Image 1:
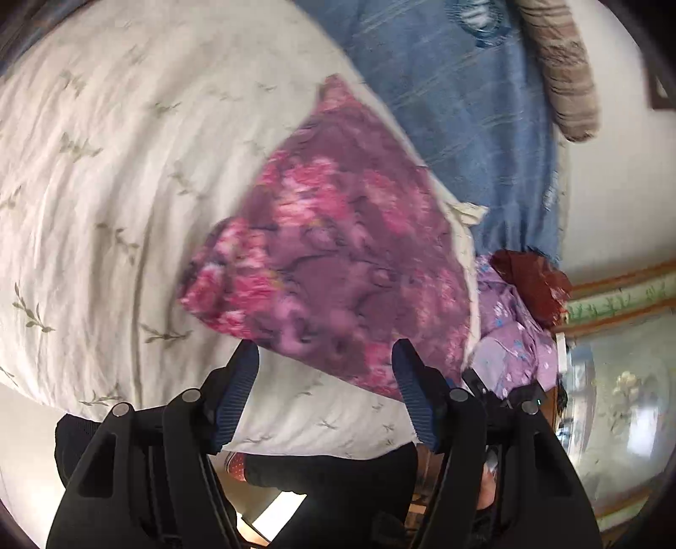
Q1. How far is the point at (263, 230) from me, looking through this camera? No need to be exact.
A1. 141 mm

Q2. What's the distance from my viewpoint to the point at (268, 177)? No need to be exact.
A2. 150 mm

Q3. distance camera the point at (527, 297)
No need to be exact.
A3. 660 mm

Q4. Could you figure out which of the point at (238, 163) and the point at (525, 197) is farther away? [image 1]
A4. The point at (525, 197)

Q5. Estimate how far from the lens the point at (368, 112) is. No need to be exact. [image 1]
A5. 241 mm

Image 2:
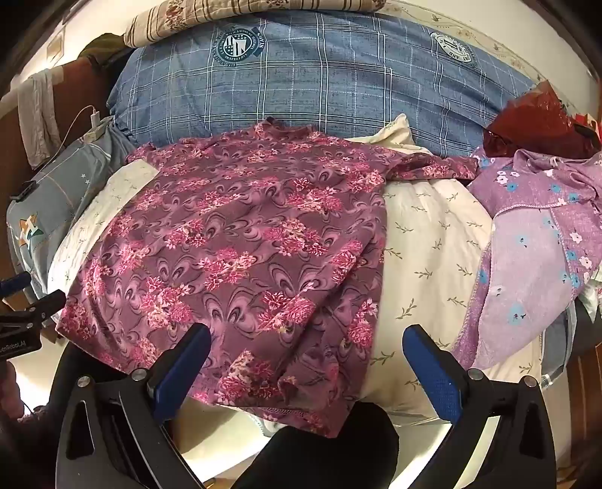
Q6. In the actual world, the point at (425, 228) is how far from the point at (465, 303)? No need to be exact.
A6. 120 mm

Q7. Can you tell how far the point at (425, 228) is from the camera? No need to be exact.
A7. 295 mm

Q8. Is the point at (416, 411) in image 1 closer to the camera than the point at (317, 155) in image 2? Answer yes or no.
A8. Yes

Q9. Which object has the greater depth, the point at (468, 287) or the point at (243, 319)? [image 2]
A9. The point at (468, 287)

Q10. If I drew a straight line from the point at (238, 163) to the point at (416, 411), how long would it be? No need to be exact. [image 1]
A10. 155 mm

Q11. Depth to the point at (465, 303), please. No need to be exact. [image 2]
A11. 232 mm

